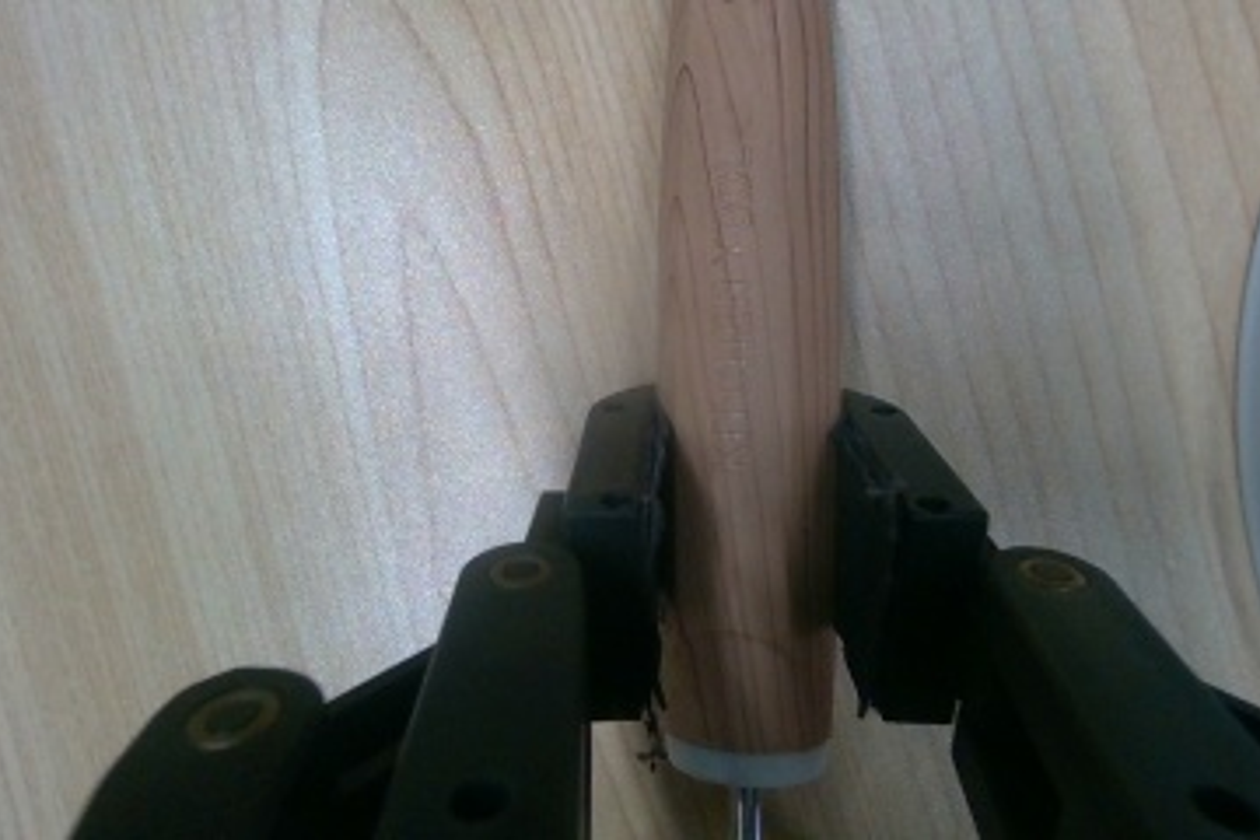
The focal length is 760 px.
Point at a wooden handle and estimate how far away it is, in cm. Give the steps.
Position in the image: (750, 208)
Edges: (663, 393), (838, 393)
Size in the image = 838 - 663 = 175 px
Physical size: about 2.0 cm
Depth = focal length * physical size / size in the image = 760 * 2.0 / 175 = 8.7 cm
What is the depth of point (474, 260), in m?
0.110
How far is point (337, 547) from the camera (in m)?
0.111
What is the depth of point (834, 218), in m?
0.091
